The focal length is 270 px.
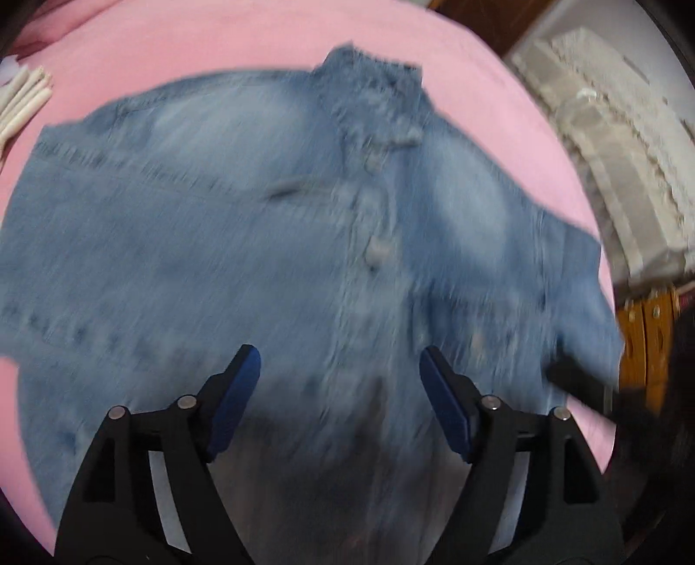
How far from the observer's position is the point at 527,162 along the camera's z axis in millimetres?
315

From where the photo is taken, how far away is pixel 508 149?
12.07 inches
